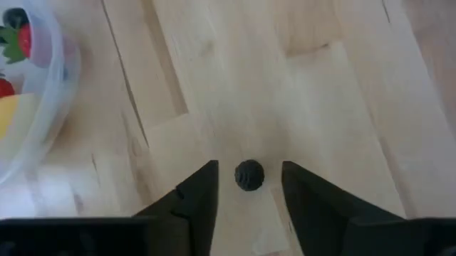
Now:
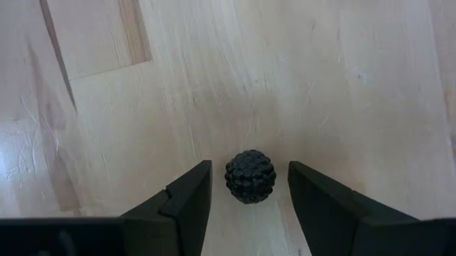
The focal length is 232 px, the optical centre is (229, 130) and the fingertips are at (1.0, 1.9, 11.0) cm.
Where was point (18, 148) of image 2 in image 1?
[118, 170]
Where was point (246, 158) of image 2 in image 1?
[246, 164]
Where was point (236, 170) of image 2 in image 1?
[240, 171]
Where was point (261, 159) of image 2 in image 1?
[255, 164]
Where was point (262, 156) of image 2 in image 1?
[255, 162]
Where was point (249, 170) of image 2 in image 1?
[248, 171]
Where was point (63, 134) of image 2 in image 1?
[141, 159]
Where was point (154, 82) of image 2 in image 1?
[190, 125]
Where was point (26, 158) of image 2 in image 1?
[123, 175]
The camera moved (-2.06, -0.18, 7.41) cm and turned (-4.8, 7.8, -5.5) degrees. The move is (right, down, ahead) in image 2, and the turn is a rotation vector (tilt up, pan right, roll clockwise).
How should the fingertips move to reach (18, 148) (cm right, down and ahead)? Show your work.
In image 1: (118, 170)
Lens distortion: small
With the camera's turn undone = (118, 170) rotated by (4.8, -7.8, 5.5) degrees = (75, 140)
Shift in x = 75 − 18 = 57 px
Pixels from centre = 75 − 229 = -154 px
Depth = (focal length × move right − pixels from centre × move ahead) ÷ shift = (232 × (-2.06) − (-154) × 7.41) ÷ 57 = (-477.92 − (-1141.14)) ÷ 57 = 663.22 ÷ 57 = 11.6 cm
Right of the camera ≈ -10.8 cm
Down from the camera ≈ 0.9 cm
From the fingertips = (right, down, depth) − fingertips = (-10.8, 0.9, 11.6) − (1.0, 1.9, 11.0) = (-11.8, -1.0, 0.6) cm
Is that point where the fingertips would close? no
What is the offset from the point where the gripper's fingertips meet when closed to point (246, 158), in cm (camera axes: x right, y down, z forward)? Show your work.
In image 1: (246, 164)
Lens distortion: small
With the camera's turn undone = (246, 164) rotated by (4.8, -7.8, 5.5) degrees = (212, 144)
Shift in x = 212 − 246 = -34 px
Pixels from centre = 212 − 229 = -17 px
Depth = (focal length × move right − pixels from centre × move ahead) ÷ shift = (232 × (-2.06) − (-17) × 7.41) ÷ (-34) = (-477.92 − (-125.97)) ÷ (-34) = -351.95 ÷ (-34) = 10.4 cm
Right of the camera = (x − centre x) × depth ÷ focal length = (246 − 229) × 10.4 ÷ 232 = 0.8 cm
Down from the camera = (y − centre y) × depth ÷ focal length = (158 − 130) × 10.4 ÷ 232 = 1.3 cm
From the fingertips = (right, down, depth) − fingertips = (0.8, 1.3, 10.4) − (1.0, 1.9, 11.0) = (-0.2, -0.6, -0.6) cm
Is that point where the fingertips would close? yes
